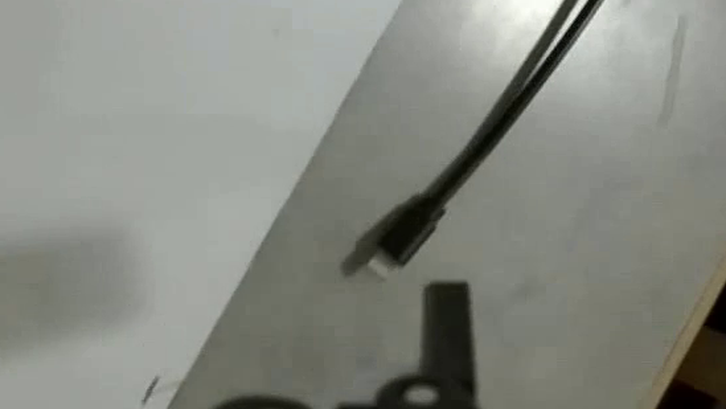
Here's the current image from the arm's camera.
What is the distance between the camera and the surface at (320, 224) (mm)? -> about 234 millimeters
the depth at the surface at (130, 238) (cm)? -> about 21.3 centimeters
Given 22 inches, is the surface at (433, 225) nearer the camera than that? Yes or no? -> yes
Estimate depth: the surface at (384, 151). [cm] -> about 23.7 centimeters
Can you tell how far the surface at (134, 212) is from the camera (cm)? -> about 21.2 centimeters
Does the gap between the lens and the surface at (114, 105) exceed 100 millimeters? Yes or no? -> yes
